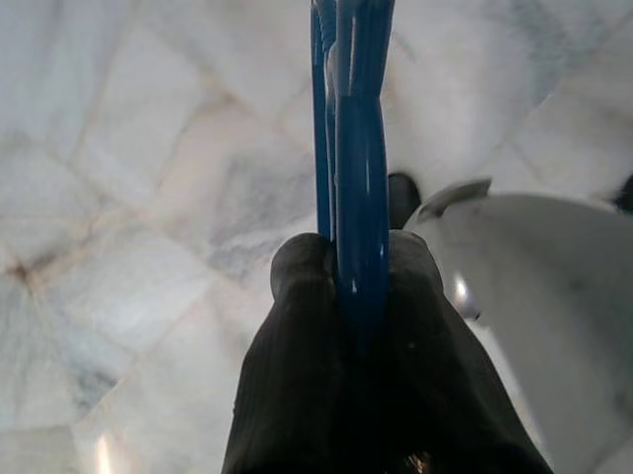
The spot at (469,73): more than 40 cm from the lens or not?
Yes.

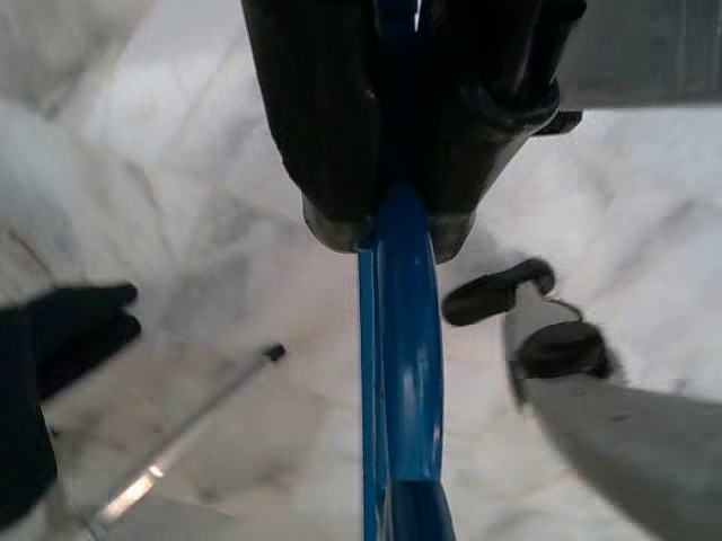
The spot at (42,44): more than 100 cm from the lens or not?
No.

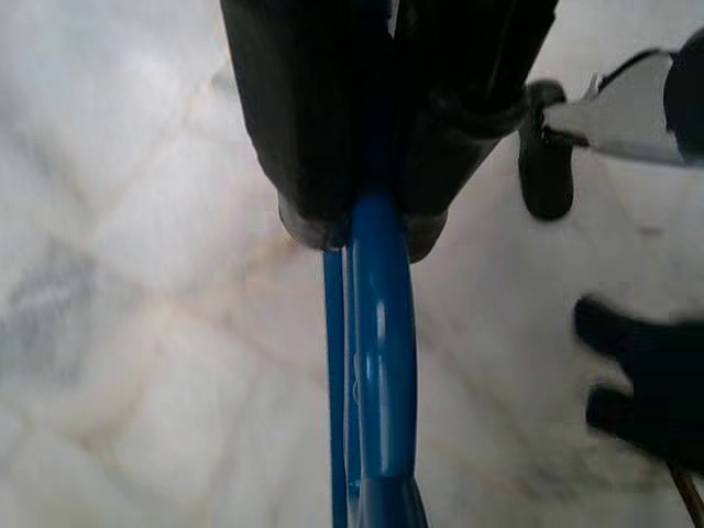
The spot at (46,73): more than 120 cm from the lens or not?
No.

